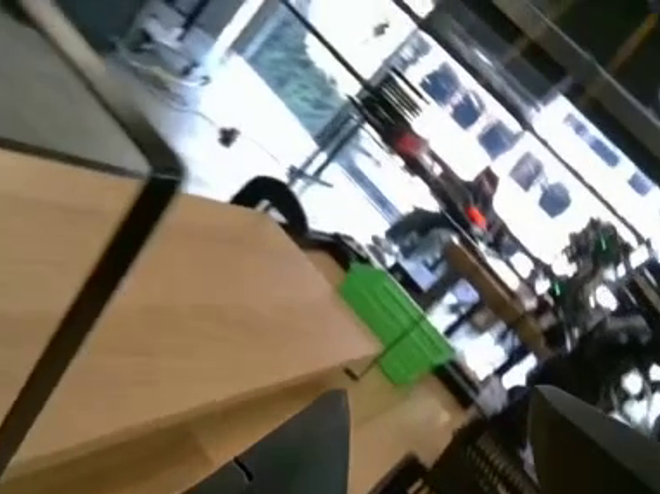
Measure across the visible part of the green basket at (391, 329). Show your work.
True size ≈ 15.1 cm
Edges: (347, 270), (428, 373)
Size in the image = √((428 − 347)² + (373 − 270)²) = 131 px
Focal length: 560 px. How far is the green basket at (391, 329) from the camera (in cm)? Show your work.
Depth = focal length × true size / size in the image = 560 × 15.1 / 131 = 64.5 cm
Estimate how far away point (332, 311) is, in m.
0.54
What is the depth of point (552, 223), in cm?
335.5
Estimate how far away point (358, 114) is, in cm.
359.8
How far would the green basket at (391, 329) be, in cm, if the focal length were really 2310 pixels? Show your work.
Depth = focal length × true size / size in the image = 2310 × 15.1 / 131 = 266.3 cm
